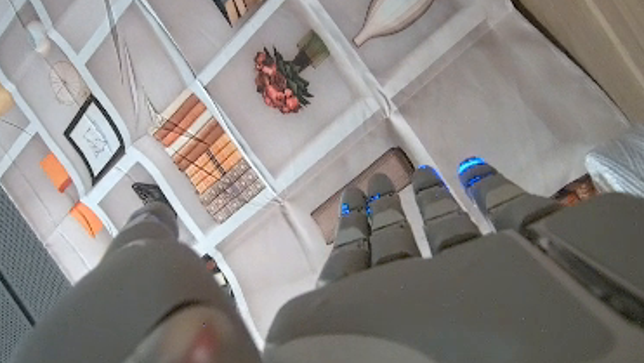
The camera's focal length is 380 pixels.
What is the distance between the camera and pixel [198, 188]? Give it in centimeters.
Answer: About 61.2 cm
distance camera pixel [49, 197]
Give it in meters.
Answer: About 0.675 m
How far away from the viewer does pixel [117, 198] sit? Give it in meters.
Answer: About 0.647 m
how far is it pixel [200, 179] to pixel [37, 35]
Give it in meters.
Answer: About 0.362 m
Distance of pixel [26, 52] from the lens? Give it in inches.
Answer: About 24.3 in
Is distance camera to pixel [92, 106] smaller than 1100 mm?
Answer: Yes
